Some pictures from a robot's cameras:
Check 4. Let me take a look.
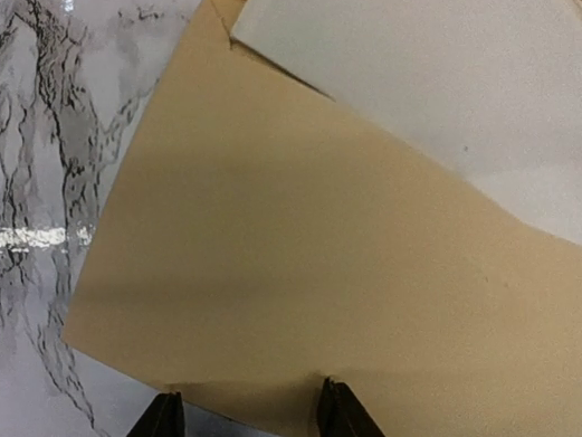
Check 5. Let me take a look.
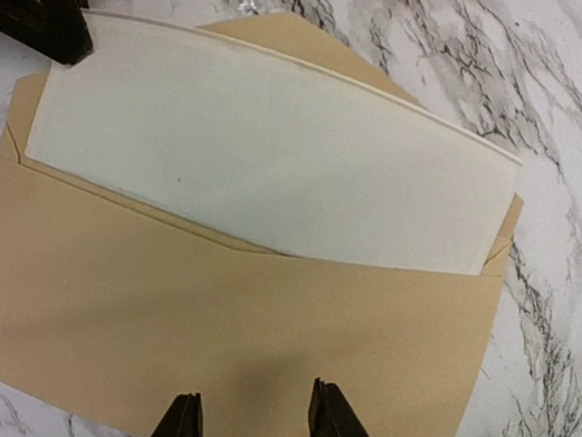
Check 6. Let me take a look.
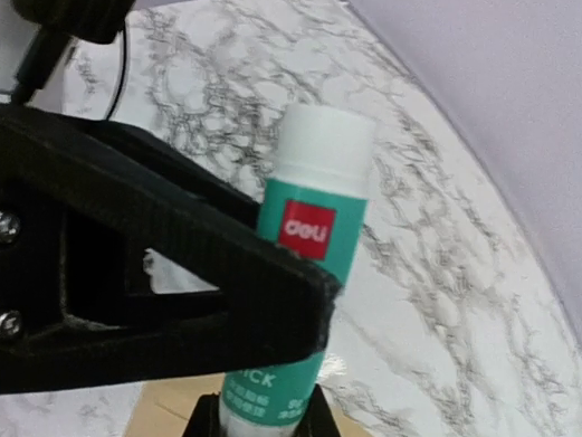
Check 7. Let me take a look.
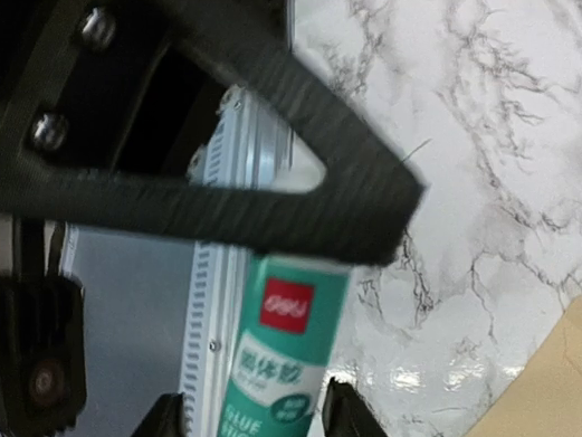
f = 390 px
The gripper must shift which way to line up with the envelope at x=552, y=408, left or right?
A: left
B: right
B
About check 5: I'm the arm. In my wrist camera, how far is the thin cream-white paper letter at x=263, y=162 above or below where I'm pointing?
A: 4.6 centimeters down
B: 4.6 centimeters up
B
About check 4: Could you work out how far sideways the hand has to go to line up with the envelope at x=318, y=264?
1.8 centimeters to the right
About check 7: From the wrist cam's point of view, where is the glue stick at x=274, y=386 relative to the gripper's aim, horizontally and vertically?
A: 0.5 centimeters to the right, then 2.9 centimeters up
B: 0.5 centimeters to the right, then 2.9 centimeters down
A
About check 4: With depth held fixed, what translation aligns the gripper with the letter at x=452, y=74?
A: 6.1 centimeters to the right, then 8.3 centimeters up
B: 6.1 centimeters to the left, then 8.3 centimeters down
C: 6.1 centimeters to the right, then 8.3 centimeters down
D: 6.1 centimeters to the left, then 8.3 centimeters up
A
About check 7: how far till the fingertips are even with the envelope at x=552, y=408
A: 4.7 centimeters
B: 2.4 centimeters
B
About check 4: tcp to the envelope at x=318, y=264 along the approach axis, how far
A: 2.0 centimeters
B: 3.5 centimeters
A
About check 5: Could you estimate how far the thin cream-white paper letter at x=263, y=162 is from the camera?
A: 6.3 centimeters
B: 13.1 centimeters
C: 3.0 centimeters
B
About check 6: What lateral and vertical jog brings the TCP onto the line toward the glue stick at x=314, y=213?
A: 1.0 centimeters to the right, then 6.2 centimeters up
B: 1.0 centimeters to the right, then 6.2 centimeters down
A
